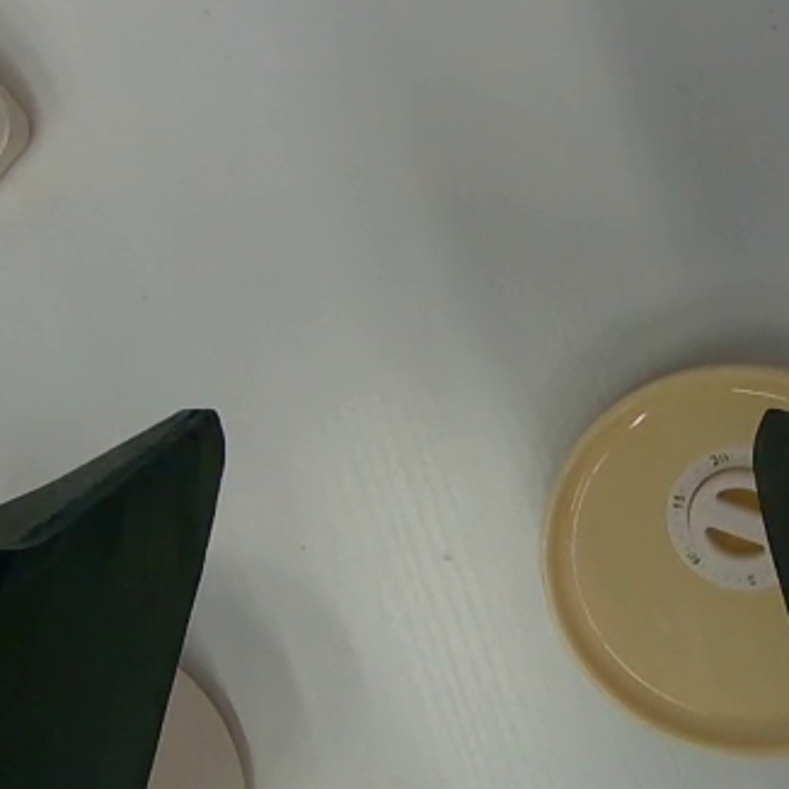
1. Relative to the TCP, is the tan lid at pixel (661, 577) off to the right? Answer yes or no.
Yes.
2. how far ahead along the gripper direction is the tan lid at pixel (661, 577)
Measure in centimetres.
3.8 centimetres.
